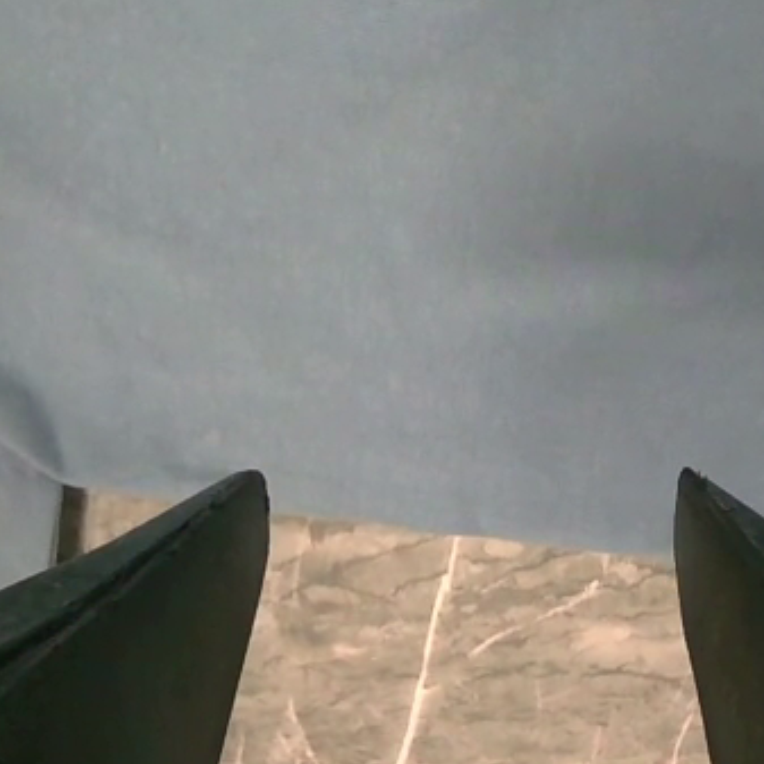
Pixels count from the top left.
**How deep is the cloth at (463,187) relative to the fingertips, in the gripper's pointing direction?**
7.6 cm

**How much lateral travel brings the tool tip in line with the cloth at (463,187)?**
left: 0.3 cm

